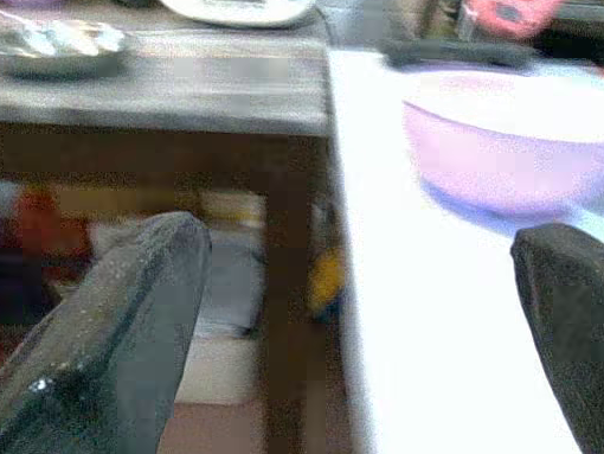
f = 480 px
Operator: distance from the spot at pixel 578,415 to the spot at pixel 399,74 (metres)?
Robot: 0.582 m.
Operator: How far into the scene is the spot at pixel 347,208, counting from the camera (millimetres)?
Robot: 292 mm.
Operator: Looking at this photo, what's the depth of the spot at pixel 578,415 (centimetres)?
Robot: 7.6 cm.
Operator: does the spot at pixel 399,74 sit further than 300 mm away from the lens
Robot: Yep.
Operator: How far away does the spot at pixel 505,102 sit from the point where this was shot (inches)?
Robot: 13.4 in.
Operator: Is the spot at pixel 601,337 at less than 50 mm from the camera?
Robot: Nope.
